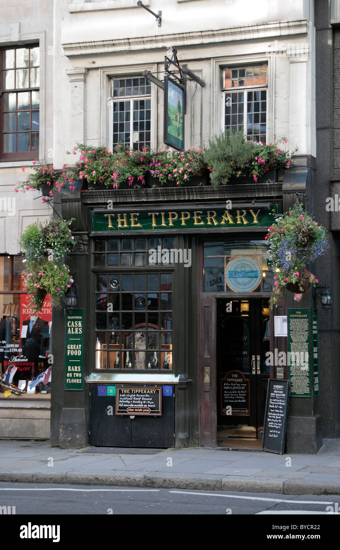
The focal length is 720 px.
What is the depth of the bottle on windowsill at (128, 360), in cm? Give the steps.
Edge pixels: (128, 351), (126, 368)
True size ≈ 33.0 cm
Apparent size = √((128 - 126)² + (368 - 351)²) = 17 px
Distance from the camera = focal length · true size / apparent size = 720 · 33.0 / 17 = 1397.6 cm
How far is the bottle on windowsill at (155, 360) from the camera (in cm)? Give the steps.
Edge pixels: (154, 352), (155, 369)
True size ≈ 32.2 cm
Apparent size = √((155 - 154)² + (369 - 352)²) = 17 px
Distance from the camera = focal length · true size / apparent size = 720 · 32.2 / 17 = 1363.8 cm
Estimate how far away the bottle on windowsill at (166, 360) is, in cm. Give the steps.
Edge pixels: (167, 352), (165, 369)
True size ≈ 32.3 cm
Apparent size = √((167 - 165)² + (369 - 352)²) = 17 px
Distance from the camera = focal length · true size / apparent size = 720 · 32.3 / 17 = 1368.0 cm
